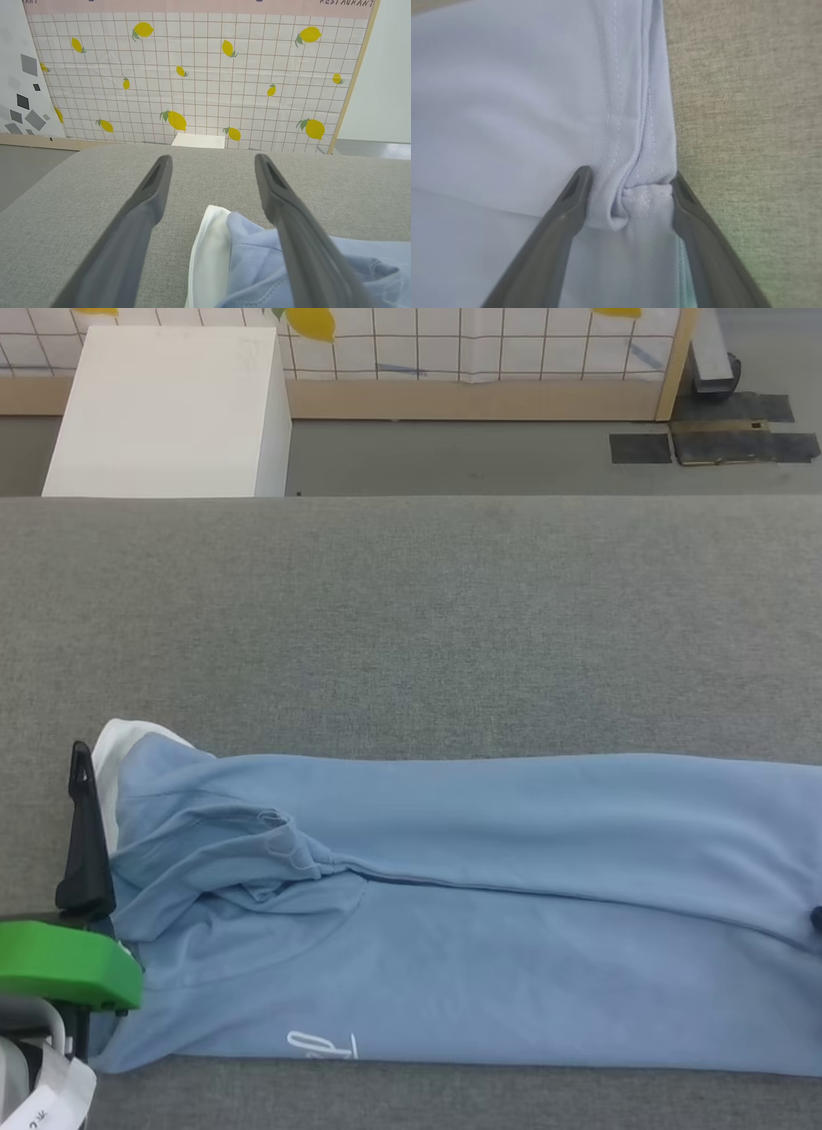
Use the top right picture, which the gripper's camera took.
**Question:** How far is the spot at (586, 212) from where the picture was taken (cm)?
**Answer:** That's 9.7 cm.

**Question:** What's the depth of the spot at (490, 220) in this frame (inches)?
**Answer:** I'd estimate 4.7 in.

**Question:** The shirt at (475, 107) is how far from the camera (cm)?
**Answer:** I'd estimate 11.7 cm.

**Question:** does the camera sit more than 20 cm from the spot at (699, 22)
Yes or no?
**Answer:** no

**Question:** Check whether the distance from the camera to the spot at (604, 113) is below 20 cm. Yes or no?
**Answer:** yes

